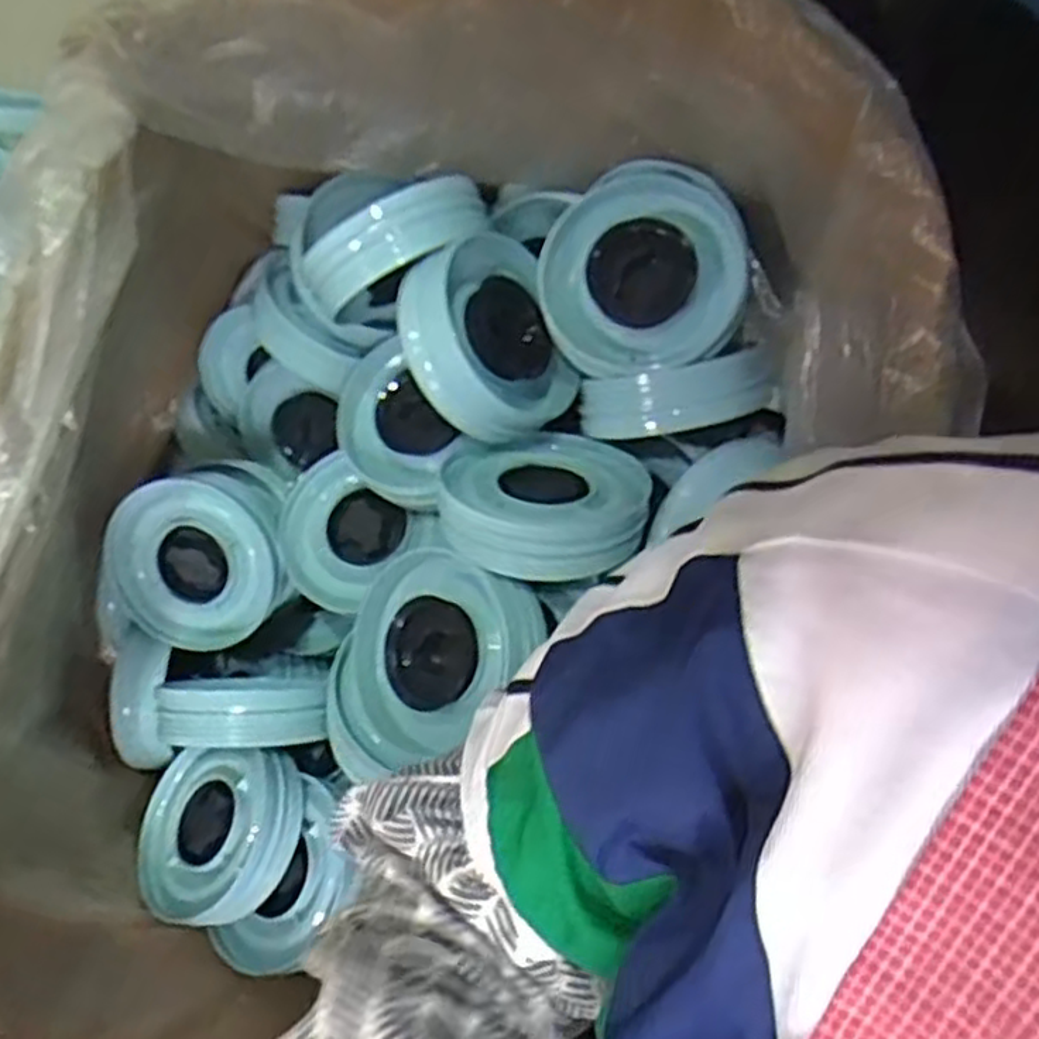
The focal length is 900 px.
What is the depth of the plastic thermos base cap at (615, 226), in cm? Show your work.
Edges: (644, 162), (644, 371)
Real size: about 14.1 cm
Size in the image = 371 - 162 = 209 px
Distance from the camera = focal length * real size / size in the image = 900 * 14.1 / 209 = 60.7 cm
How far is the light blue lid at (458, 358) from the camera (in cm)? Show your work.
Edges: (447, 246), (517, 439)
Real size: about 13.7 cm
Size in the image = sqrt((517 - 447)^2 + (439 - 246)^2) = 205 px
Distance from the camera = focal length * real size / size in the image = 900 * 13.7 / 205 = 60.1 cm
